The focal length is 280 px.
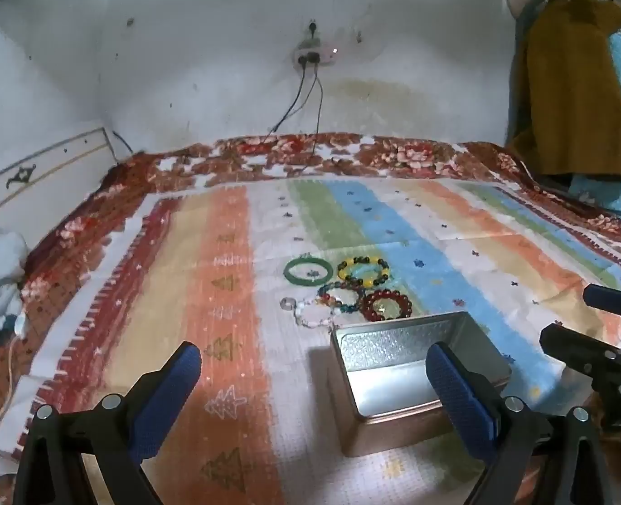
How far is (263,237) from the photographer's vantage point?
0.521m

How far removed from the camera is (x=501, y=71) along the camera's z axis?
1053 mm

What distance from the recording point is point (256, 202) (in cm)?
67.7

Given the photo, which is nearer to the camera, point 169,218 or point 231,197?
point 169,218

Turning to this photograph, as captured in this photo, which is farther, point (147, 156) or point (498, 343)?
point (147, 156)

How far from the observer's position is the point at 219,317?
329 mm

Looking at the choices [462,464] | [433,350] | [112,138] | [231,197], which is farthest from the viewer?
[112,138]

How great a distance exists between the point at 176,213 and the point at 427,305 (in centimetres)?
58.5

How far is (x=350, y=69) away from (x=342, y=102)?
6.42 inches

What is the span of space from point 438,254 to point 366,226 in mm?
160

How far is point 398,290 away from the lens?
1.287 ft

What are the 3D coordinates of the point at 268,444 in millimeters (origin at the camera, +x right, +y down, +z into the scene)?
(-36, 159, 191)

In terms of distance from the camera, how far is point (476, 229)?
58.2 cm

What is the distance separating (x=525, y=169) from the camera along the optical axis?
1.056 m

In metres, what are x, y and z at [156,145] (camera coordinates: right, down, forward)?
(-0.704, -0.498, 1.074)

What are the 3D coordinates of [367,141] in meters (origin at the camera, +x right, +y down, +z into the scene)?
(0.243, -0.474, 1.108)

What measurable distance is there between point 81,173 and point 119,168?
17.5 centimetres

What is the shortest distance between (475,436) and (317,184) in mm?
782

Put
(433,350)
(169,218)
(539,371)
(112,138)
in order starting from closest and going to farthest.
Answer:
(433,350) → (539,371) → (169,218) → (112,138)

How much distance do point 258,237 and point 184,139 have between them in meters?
0.879

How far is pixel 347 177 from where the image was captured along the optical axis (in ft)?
2.875

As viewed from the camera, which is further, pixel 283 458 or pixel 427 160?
pixel 427 160

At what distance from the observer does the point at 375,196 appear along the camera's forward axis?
730 millimetres
